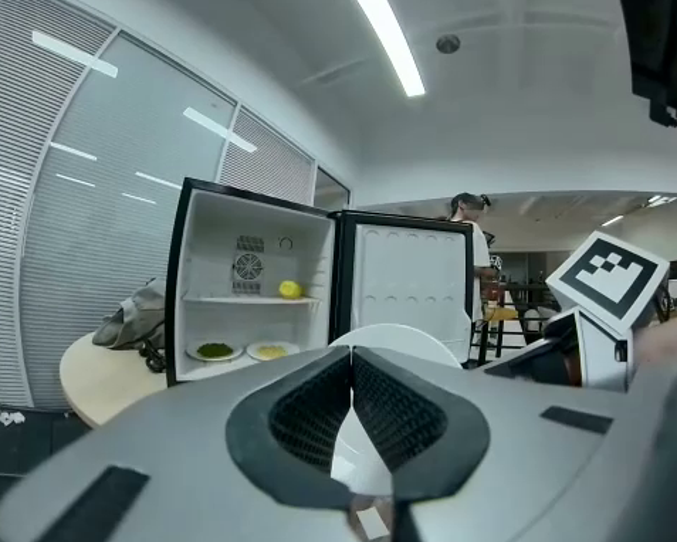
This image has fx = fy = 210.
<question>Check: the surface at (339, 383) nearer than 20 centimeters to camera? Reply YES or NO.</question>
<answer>YES</answer>
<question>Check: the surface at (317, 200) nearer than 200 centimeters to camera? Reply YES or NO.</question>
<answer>NO</answer>
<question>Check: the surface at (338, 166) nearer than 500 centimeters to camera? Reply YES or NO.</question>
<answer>YES</answer>
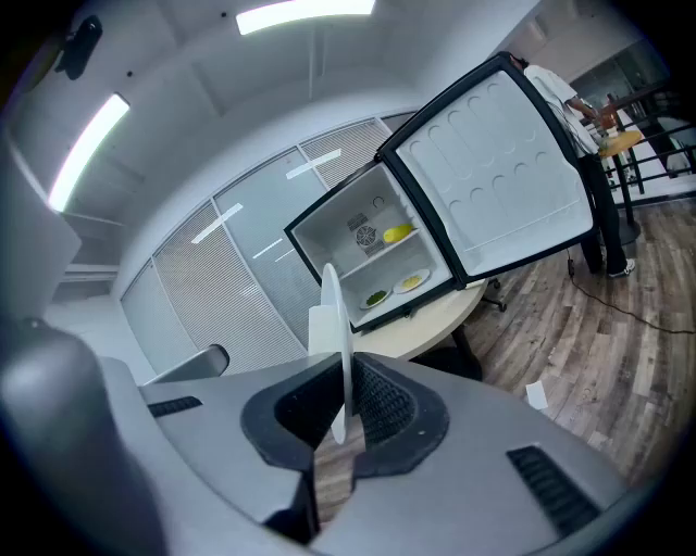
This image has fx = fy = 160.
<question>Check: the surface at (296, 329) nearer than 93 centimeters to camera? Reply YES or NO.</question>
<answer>NO</answer>
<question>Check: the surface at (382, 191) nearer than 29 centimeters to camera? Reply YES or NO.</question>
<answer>NO</answer>
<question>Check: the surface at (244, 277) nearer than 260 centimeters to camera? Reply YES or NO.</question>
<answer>YES</answer>
